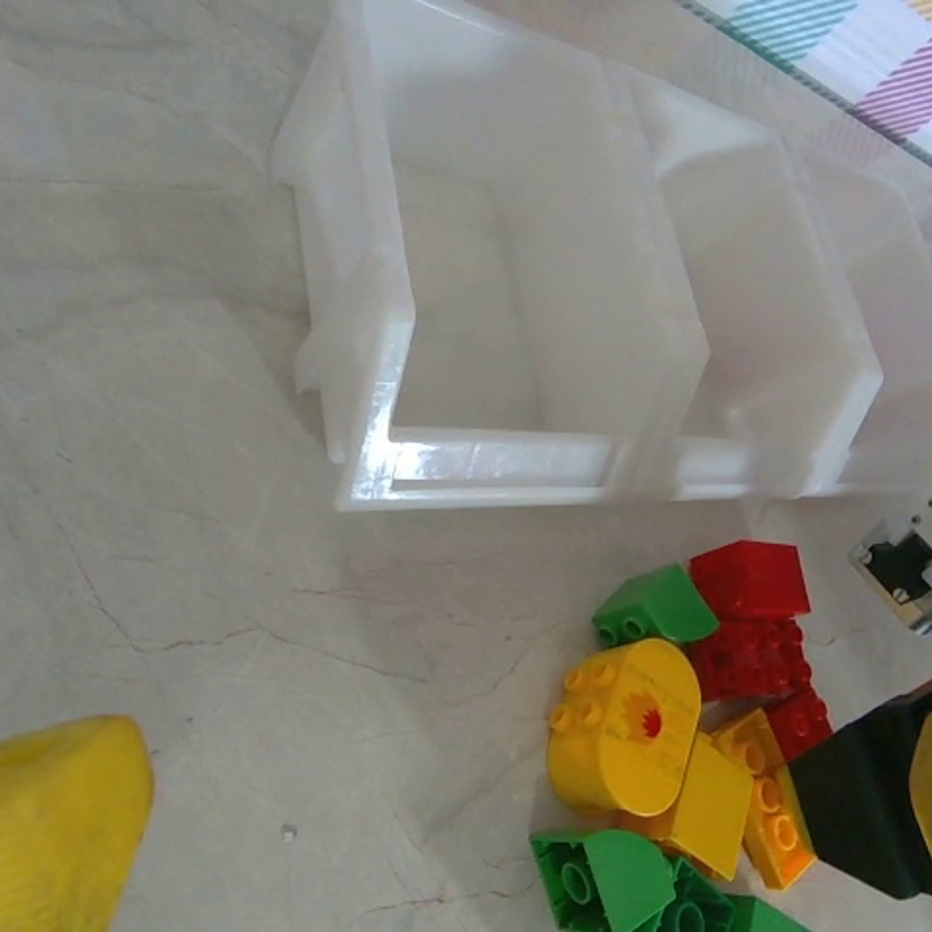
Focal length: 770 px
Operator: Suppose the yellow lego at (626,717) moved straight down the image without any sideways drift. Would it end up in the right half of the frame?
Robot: yes
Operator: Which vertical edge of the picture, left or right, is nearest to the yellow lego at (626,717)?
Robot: right
